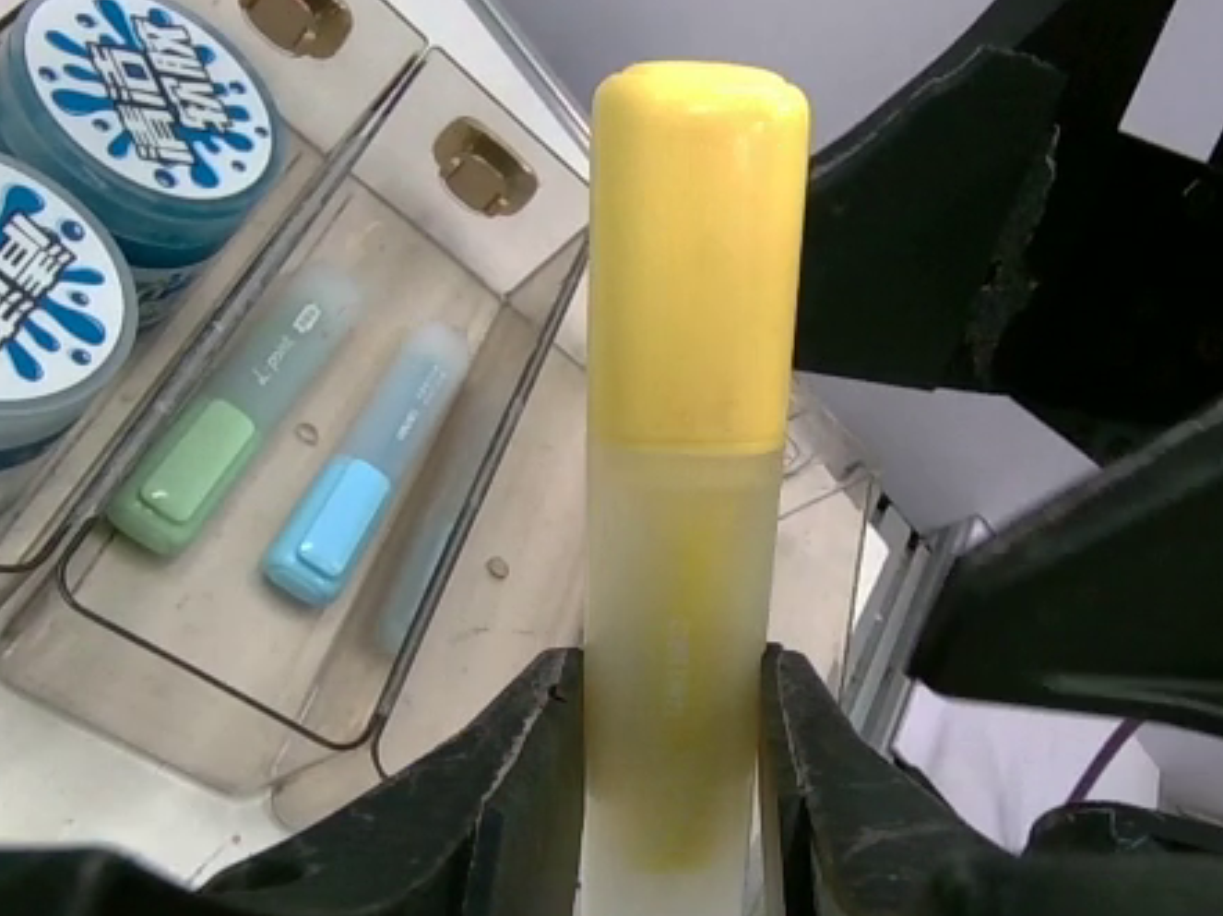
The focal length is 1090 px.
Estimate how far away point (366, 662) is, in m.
0.333
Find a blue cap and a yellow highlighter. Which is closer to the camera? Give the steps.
Blue cap: pixel (311, 557), depth ≈ 31.2 cm
Yellow highlighter: pixel (698, 142), depth ≈ 11.2 cm
Comparison: 11.2 < 31.2
Closer: yellow highlighter
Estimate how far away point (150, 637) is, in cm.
29.1
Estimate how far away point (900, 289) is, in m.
0.179
